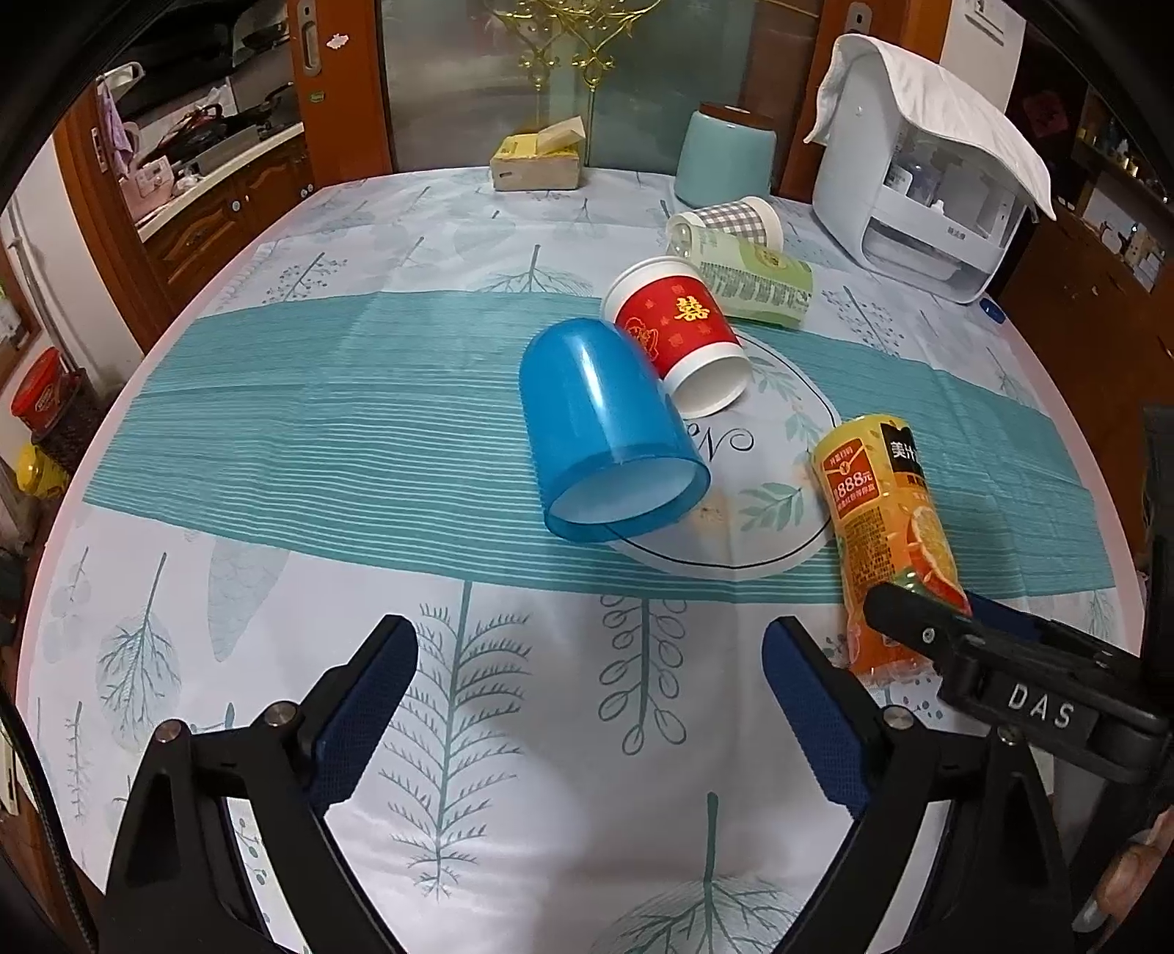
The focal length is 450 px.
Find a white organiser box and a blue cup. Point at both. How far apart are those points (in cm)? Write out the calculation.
White organiser box: pixel (927, 253), depth ≈ 36.5 cm
Blue cup: pixel (617, 465), depth ≈ 16.7 cm
Offset in the image plane ≈ 49.0 cm
Depth offset = 36.5 - 16.7 = 19.8 cm
Distance = sqrt(offset in the image plane^2 + depth offset^2) = sqrt(49.0^2 + 19.8^2) = 52.8 cm
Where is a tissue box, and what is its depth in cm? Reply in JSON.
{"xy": [544, 160], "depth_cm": 41.1}
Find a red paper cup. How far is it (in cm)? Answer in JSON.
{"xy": [662, 303], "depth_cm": 22.4}
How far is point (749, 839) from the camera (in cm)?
14.0
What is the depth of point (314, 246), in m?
0.374
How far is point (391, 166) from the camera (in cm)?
50.7
